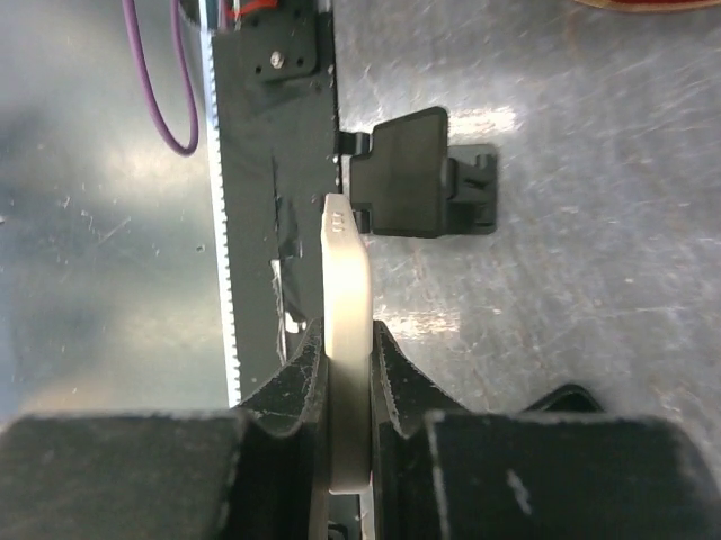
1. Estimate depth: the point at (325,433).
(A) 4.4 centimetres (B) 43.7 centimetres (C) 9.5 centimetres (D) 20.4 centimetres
(C)
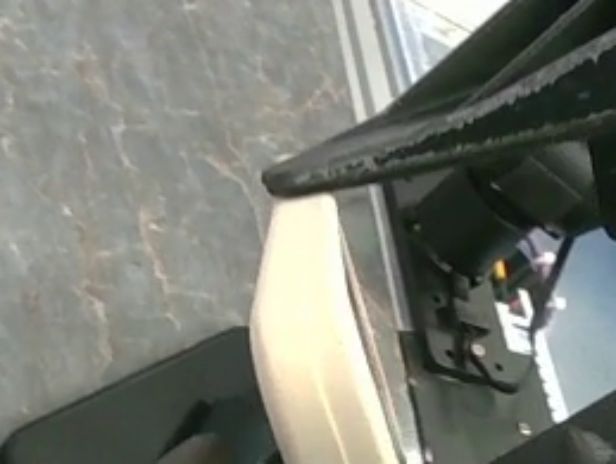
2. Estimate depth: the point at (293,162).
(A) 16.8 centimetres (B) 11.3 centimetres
(A)
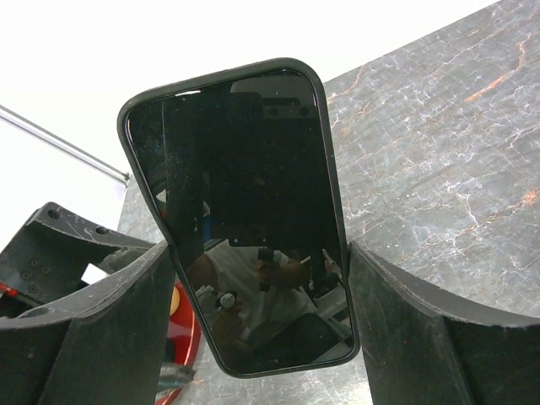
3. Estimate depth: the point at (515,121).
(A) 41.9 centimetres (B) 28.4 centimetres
(A)
